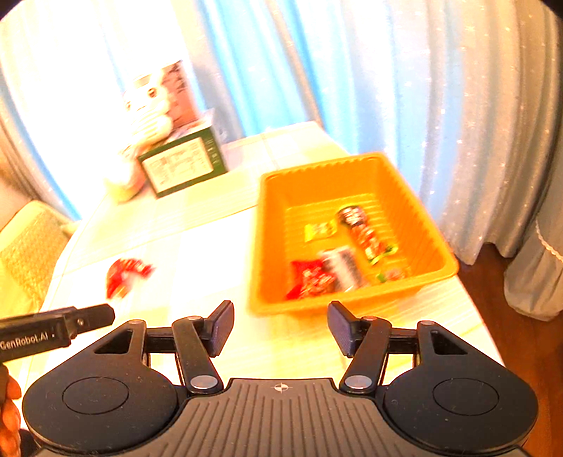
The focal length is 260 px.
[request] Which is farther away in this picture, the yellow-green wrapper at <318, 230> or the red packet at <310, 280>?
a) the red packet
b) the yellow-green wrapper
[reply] b
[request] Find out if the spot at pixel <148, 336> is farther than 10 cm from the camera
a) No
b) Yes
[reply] a
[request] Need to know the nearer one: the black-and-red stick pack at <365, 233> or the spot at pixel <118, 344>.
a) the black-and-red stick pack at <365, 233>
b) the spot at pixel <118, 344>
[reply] b
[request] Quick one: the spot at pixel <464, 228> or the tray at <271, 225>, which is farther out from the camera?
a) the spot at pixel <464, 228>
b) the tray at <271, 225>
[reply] a
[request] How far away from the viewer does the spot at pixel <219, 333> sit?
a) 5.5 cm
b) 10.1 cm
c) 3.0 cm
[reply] b
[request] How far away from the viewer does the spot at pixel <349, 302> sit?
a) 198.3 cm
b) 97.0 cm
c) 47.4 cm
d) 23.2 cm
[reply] d
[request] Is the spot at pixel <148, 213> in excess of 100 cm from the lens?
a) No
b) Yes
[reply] a
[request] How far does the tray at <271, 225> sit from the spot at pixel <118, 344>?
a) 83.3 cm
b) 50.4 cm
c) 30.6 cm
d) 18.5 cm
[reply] c
